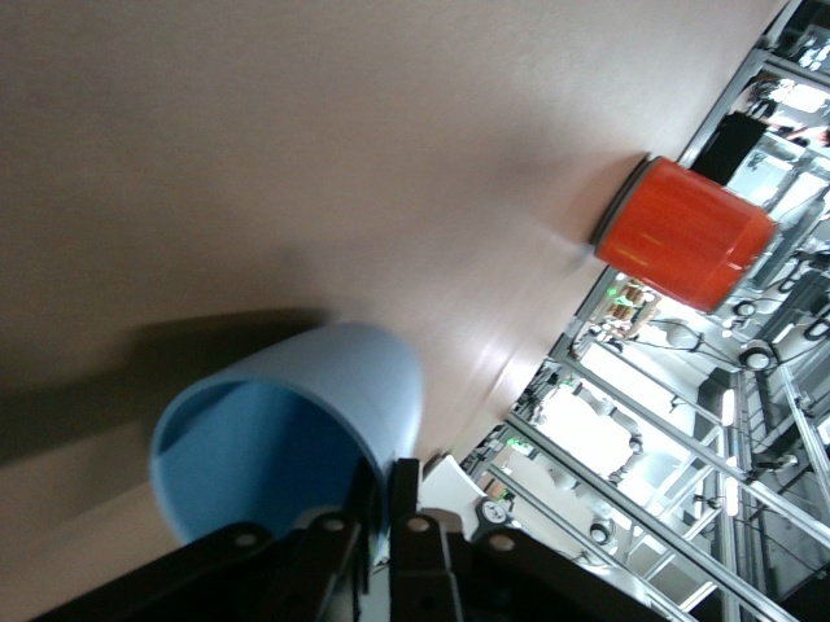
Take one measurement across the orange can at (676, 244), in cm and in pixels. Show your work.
Actual span ≈ 16.8 cm
Edge pixels: (653, 286), (712, 183)
Span in the image = √((712 - 653)² + (286 - 183)²) = 119 px
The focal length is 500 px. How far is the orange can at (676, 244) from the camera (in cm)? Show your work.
Depth = focal length · actual span / span in the image = 500 · 16.8 / 119 = 70.6 cm
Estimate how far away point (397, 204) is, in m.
0.227
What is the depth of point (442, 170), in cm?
24.2
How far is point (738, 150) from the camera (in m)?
1.599
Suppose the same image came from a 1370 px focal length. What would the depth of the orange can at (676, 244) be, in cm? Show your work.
Depth = focal length · actual span / span in the image = 1370 · 16.8 / 119 = 193.4 cm
